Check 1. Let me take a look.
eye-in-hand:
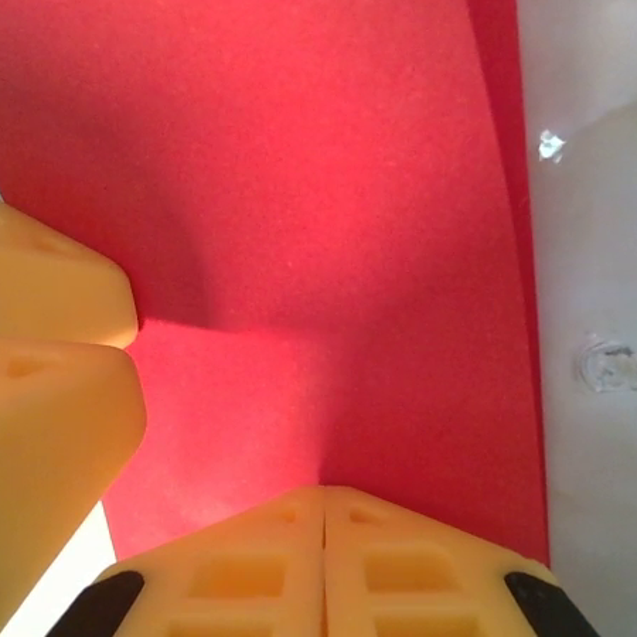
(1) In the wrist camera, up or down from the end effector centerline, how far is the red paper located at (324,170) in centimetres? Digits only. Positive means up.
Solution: +5.6
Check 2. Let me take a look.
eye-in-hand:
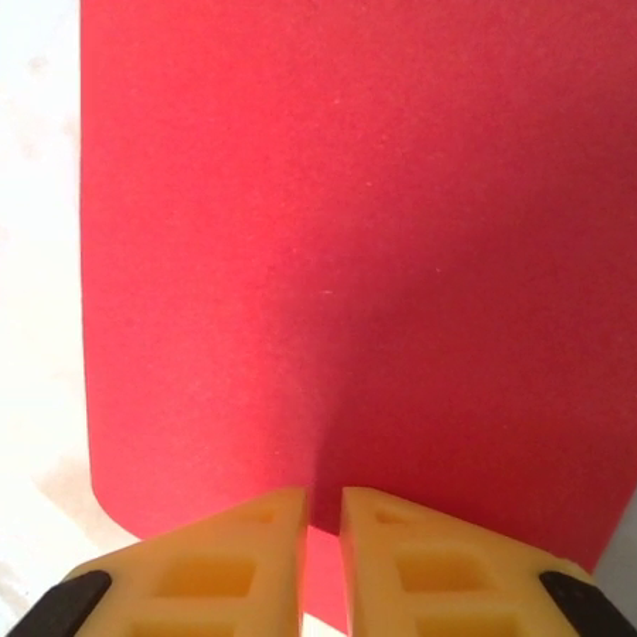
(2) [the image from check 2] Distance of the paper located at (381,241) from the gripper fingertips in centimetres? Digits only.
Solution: 4.8
